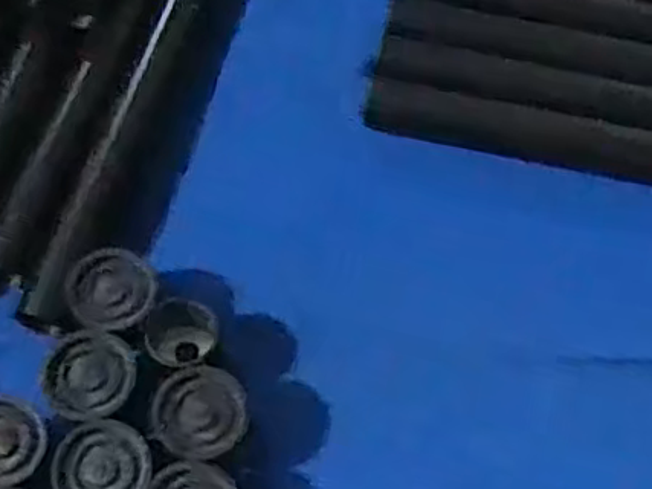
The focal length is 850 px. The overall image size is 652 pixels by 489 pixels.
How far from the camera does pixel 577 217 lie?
1.372ft

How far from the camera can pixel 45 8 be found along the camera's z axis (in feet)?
1.321

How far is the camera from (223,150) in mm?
406

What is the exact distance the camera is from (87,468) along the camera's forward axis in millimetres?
309

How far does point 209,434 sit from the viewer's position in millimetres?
319

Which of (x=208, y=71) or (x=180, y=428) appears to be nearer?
(x=180, y=428)

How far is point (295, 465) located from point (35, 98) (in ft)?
0.673

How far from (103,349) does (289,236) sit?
104 millimetres

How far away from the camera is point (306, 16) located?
455mm

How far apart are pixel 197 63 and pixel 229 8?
0.133ft

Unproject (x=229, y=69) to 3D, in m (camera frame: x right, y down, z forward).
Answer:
(-0.048, -0.087, 0.425)

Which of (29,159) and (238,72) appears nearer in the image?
(29,159)

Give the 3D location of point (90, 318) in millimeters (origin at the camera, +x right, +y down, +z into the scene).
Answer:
(-94, 30, 338)

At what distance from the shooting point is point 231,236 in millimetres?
382

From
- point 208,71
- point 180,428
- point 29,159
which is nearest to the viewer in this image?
point 180,428

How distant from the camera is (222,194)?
39.4cm

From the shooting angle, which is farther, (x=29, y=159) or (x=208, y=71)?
(x=208, y=71)

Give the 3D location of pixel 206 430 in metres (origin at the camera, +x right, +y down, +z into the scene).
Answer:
(-0.045, 0.070, 0.320)

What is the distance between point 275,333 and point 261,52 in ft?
0.508

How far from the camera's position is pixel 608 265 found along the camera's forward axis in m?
0.405

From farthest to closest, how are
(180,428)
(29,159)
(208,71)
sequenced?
(208,71), (29,159), (180,428)

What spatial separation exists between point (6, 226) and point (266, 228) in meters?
0.114

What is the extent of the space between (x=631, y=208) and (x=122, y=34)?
0.260 metres
